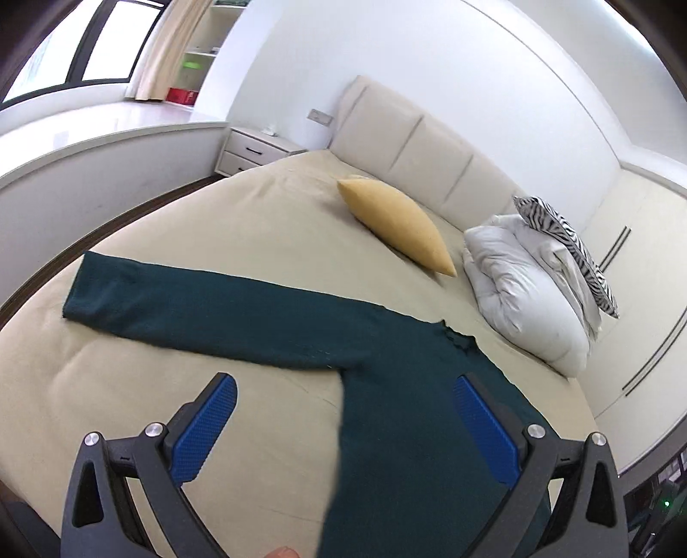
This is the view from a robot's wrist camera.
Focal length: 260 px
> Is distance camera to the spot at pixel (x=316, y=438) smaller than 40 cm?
Yes.
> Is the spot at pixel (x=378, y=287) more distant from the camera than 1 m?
No.
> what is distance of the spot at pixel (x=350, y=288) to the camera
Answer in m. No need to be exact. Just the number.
0.45
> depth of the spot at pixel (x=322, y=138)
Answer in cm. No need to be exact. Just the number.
164
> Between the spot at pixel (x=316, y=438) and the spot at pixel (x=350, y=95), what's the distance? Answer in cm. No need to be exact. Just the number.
190
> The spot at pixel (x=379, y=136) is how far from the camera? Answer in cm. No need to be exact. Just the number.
147
